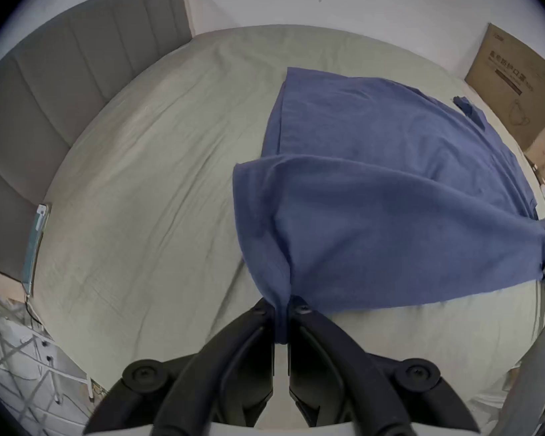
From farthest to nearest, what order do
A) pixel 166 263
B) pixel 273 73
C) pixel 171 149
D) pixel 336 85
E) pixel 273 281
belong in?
pixel 273 73 → pixel 336 85 → pixel 171 149 → pixel 166 263 → pixel 273 281

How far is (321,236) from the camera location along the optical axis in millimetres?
133

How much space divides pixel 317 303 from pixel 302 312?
44 millimetres

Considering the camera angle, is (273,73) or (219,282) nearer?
(219,282)

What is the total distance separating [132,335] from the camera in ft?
0.363

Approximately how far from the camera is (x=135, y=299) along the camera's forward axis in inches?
4.89

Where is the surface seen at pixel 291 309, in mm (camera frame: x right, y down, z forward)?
(9, 46, 88)

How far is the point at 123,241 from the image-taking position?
5.76 inches

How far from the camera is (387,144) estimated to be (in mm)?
172

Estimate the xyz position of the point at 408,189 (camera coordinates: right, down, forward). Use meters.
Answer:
(0.114, -0.024, 0.131)

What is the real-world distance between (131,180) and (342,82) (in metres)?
0.319

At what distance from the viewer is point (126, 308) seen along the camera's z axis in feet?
0.394

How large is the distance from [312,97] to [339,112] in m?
0.045

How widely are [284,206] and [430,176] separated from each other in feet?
0.540

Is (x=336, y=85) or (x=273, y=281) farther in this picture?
(x=336, y=85)

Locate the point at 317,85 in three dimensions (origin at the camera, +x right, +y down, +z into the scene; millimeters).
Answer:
(64, -194, 228)

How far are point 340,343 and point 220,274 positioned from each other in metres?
0.098

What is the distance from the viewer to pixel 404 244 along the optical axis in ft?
0.424

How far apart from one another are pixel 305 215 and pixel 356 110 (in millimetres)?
168

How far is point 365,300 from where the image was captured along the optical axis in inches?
4.68

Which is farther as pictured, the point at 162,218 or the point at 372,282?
the point at 162,218

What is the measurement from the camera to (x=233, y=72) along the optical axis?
27.6cm

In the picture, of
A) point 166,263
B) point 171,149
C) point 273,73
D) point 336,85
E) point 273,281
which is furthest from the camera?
point 273,73
